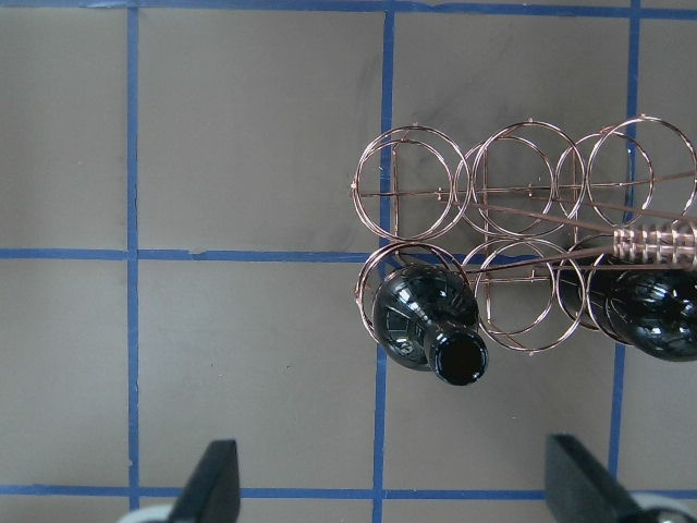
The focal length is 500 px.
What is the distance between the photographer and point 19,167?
0.480 meters

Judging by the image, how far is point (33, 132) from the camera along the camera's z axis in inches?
18.83

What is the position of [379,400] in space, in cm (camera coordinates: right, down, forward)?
(2.5, 14.1, 50.1)

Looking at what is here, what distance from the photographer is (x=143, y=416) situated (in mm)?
498

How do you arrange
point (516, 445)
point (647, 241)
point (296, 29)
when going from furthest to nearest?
1. point (516, 445)
2. point (296, 29)
3. point (647, 241)

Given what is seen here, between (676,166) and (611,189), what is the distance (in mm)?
68

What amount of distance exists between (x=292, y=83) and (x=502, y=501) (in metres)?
0.465

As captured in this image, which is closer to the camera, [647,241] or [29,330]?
[647,241]

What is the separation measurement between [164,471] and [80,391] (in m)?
0.115

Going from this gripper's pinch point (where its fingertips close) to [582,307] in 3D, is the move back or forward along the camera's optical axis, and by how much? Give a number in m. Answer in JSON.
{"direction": "forward", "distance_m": 0.232}

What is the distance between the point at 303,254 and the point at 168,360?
0.555 ft

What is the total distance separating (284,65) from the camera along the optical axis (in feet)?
1.569

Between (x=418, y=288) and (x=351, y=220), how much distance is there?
17.6cm

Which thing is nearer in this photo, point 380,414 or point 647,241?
point 647,241

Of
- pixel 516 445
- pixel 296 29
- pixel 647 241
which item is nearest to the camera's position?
pixel 647 241

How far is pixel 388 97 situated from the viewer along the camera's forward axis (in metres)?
0.482

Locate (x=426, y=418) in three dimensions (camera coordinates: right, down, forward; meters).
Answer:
(0.071, 0.161, 0.503)

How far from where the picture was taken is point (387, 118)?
483 mm

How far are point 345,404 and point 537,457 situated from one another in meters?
0.201

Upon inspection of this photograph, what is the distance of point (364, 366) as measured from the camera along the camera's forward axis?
49.9cm

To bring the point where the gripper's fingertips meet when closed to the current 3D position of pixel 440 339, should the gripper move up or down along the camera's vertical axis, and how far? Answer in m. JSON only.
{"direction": "up", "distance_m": 0.020}

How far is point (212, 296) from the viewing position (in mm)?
492

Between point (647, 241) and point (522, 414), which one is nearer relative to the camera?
point (647, 241)

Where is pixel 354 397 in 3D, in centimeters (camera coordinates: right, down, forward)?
(0.0, 13.8, 50.0)

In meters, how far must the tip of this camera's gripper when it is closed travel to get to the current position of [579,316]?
0.289

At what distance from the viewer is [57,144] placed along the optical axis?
1.573 ft

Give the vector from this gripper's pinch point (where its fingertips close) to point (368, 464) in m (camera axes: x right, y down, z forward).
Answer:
(0.003, 0.147, 0.346)
